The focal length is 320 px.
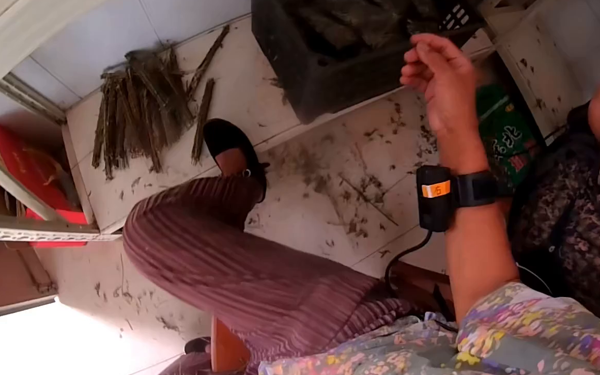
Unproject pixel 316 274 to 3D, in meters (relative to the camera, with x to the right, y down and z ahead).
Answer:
(0.019, 0.103, 0.366)

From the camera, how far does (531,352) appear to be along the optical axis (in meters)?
0.143

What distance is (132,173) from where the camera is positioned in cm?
75.4

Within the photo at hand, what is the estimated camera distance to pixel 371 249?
96.3cm

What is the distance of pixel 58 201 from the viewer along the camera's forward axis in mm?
646

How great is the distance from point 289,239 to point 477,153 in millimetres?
695

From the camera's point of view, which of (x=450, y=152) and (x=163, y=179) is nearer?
(x=450, y=152)

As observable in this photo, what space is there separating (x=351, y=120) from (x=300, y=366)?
837 millimetres

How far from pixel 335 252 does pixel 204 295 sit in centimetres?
63.2

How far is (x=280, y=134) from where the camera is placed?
81.4 centimetres

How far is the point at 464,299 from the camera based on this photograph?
32.0 centimetres

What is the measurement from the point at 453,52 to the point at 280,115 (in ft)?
1.795

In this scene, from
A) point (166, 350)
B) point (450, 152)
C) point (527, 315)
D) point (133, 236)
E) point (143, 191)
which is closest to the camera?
point (527, 315)

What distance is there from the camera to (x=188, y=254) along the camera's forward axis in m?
0.350

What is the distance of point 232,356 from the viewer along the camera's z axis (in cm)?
46.4

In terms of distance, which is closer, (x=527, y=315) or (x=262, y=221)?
(x=527, y=315)

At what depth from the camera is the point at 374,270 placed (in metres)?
0.952

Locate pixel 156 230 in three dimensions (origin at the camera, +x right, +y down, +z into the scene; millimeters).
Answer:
(-175, 52, 356)

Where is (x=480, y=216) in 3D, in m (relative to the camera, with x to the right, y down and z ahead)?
(0.197, 0.032, 0.306)

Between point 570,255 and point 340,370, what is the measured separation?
373 millimetres

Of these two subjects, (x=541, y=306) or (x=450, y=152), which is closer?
(x=541, y=306)

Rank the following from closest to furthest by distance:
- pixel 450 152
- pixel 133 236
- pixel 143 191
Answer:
pixel 450 152 < pixel 133 236 < pixel 143 191

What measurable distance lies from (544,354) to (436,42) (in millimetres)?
329
